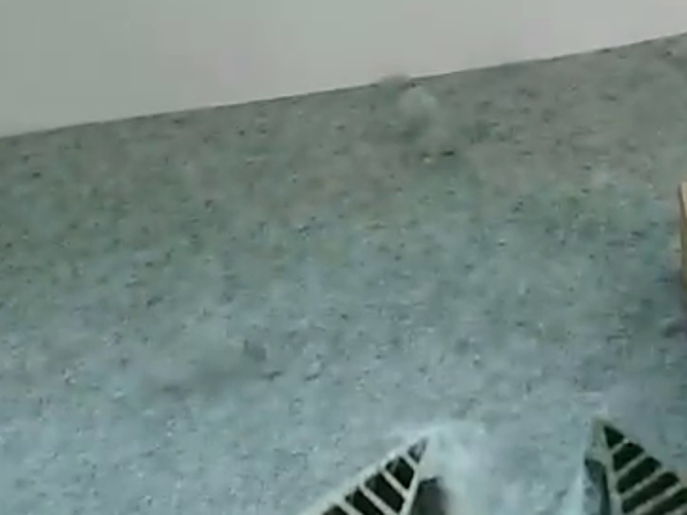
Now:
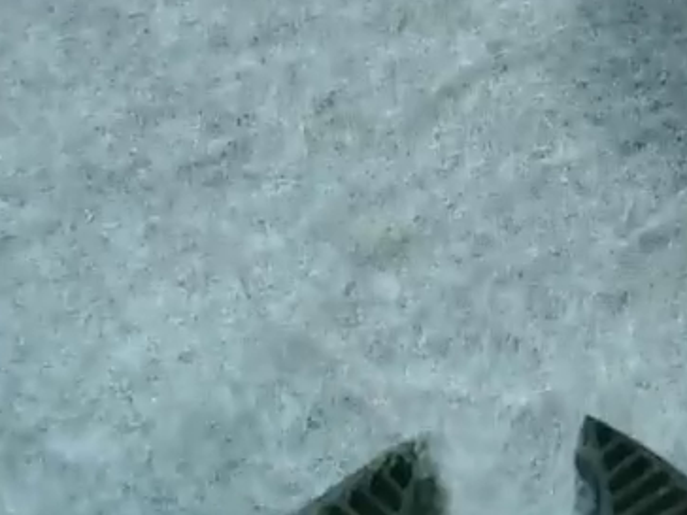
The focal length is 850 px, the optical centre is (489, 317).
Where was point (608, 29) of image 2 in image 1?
hidden
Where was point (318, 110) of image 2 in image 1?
out of view
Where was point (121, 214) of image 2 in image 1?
out of view
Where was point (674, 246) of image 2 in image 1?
out of view
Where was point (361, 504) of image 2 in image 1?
on the gripper
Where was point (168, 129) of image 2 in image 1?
out of view
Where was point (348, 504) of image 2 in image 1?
on the gripper
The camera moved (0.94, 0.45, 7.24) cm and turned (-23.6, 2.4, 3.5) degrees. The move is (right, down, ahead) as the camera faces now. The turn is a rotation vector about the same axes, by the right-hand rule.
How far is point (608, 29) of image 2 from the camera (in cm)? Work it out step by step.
In image 1: hidden, so can't triangulate
Depth by eye ~ 19.8 cm
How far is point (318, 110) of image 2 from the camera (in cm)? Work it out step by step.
In image 1: out of view, so can't triangulate
Depth by eye ~ 19.8 cm
